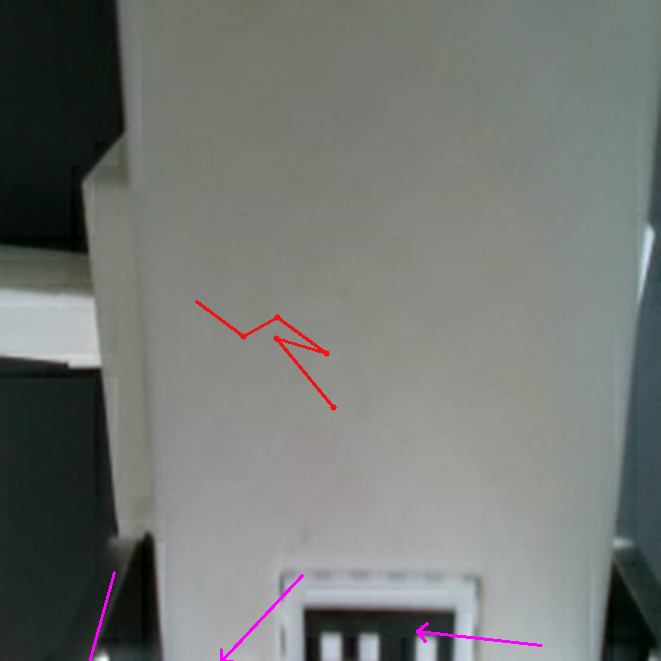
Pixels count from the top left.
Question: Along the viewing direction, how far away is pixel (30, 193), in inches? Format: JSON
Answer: {"result_in": 9.0}

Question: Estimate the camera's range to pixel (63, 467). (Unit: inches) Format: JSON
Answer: {"result_in": 10.4}

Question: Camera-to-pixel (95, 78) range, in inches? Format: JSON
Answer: {"result_in": 8.6}

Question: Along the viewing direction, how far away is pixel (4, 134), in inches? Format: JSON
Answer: {"result_in": 8.8}

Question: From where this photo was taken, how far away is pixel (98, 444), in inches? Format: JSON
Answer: {"result_in": 10.3}

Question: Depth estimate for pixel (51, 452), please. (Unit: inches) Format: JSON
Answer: {"result_in": 10.3}

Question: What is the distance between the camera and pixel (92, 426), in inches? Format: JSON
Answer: {"result_in": 10.1}

